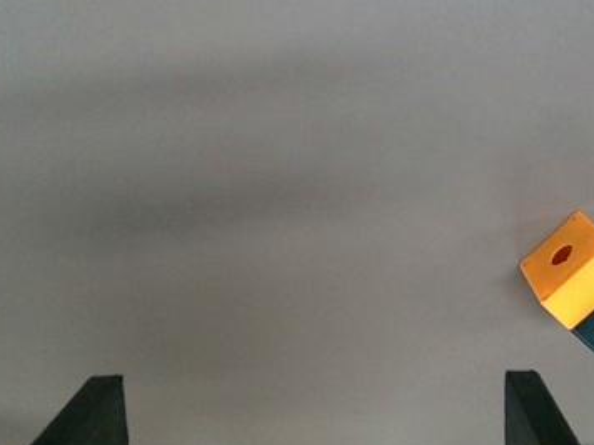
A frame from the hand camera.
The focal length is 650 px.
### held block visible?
No.

